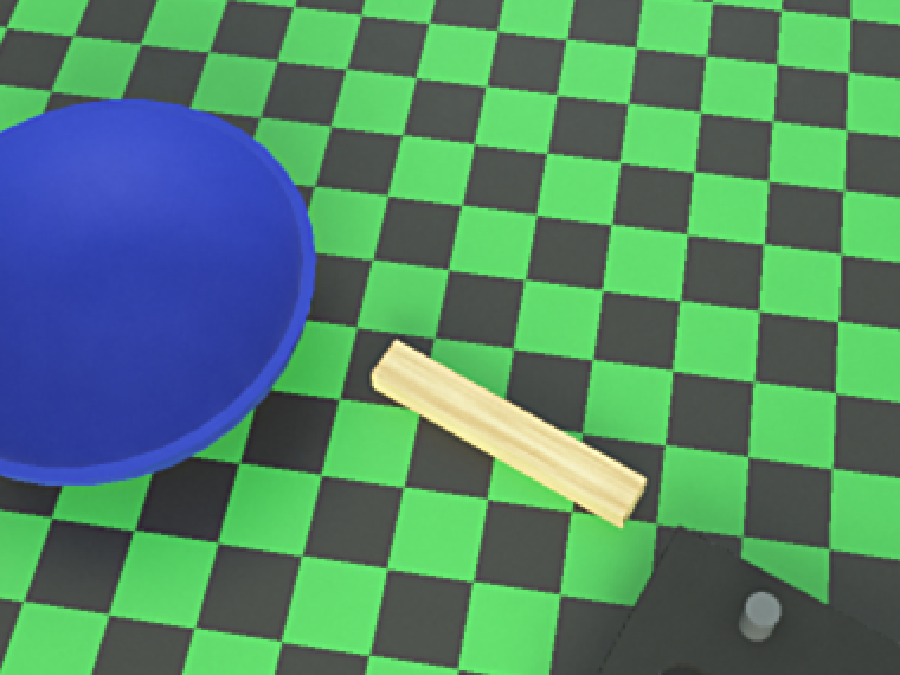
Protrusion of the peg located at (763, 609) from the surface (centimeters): 1.1
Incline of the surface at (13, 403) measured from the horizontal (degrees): 33
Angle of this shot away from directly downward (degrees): 27
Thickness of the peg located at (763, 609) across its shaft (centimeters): 0.7
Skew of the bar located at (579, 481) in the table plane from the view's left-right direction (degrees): 32
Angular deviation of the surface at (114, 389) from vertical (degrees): 90
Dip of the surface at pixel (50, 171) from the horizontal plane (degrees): 60
